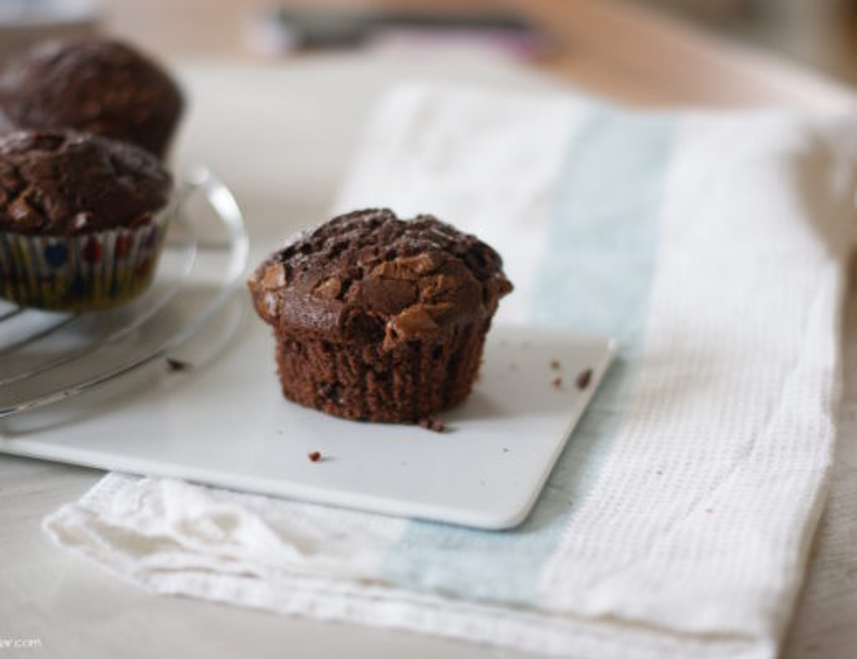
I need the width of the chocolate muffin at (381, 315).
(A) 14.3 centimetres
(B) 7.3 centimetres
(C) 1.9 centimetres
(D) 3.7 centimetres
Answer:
B
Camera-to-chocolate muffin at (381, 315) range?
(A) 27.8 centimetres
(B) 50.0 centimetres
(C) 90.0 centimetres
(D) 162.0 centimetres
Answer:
B
